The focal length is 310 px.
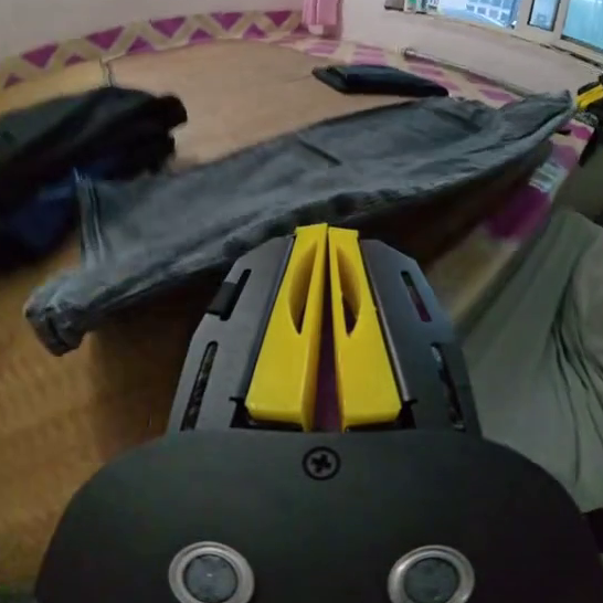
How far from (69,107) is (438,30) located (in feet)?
5.802

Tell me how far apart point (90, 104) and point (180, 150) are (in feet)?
0.715

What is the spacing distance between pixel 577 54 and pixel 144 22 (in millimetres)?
2319

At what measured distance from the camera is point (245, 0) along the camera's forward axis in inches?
52.99

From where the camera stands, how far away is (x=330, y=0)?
1357 mm

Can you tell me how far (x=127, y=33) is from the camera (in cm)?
117.5

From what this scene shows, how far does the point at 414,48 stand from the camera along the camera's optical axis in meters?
1.280

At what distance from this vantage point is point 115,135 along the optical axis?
38.2 cm

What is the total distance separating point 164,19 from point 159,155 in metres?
1.635

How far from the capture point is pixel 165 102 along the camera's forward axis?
0.419 m

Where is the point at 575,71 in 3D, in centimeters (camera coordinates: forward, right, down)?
(76.5, 123.6, -95.2)

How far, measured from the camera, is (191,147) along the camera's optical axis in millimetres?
566

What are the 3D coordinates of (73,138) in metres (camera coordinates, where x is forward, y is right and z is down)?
(0.342, -0.340, -0.209)

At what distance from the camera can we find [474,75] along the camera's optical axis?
3.765 feet

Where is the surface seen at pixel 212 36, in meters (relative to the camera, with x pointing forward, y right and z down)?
(1.450, -0.624, -1.611)

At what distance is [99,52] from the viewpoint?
3.832 ft
